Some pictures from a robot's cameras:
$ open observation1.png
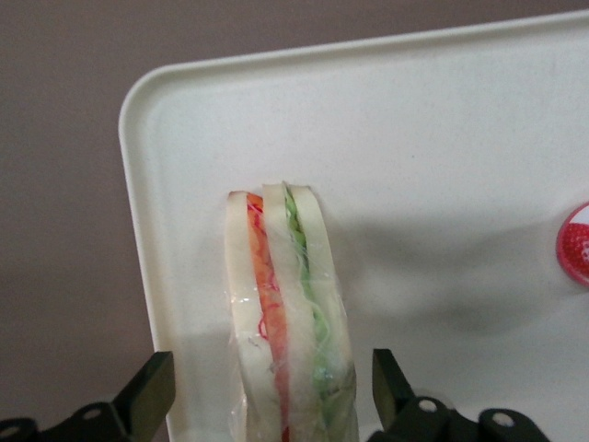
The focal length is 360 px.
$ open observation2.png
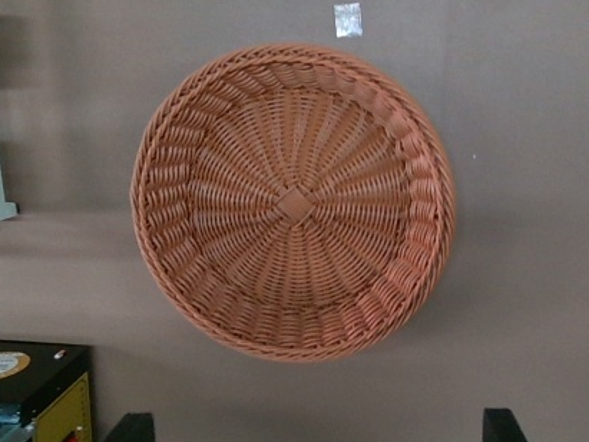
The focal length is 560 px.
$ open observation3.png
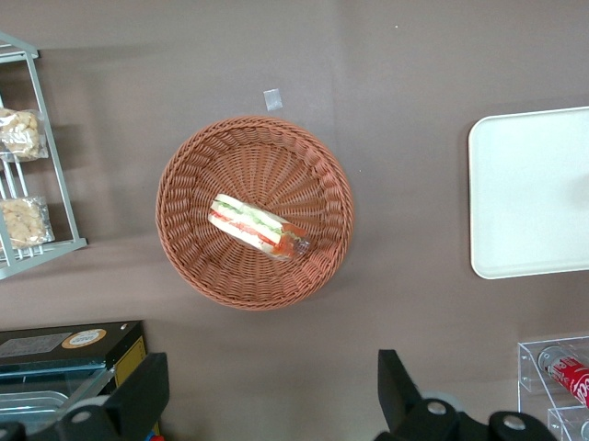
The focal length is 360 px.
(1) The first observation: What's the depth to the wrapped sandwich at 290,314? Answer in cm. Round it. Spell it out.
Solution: fifteen centimetres
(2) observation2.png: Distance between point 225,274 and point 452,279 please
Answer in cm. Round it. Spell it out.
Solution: twenty-three centimetres
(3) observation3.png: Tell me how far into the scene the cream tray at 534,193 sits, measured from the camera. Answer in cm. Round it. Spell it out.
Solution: fifty-seven centimetres
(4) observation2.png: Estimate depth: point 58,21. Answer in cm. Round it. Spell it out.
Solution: fifty-six centimetres
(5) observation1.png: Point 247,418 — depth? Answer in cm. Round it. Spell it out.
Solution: fourteen centimetres
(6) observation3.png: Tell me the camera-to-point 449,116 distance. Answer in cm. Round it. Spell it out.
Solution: fifty-six centimetres
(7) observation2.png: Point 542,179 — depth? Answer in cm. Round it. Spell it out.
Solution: fifty-two centimetres
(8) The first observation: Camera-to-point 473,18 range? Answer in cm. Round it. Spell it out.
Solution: nineteen centimetres
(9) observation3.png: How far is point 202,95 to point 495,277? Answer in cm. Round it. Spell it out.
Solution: fifty-six centimetres
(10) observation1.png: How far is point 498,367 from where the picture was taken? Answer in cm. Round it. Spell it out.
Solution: twenty-one centimetres
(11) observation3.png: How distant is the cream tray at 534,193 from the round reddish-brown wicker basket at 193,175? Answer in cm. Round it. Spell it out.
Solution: fifty-five centimetres
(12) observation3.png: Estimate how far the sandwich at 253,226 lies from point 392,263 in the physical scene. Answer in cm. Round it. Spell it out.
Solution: twenty-five centimetres
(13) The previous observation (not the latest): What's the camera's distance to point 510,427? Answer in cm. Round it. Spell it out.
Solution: thirteen centimetres
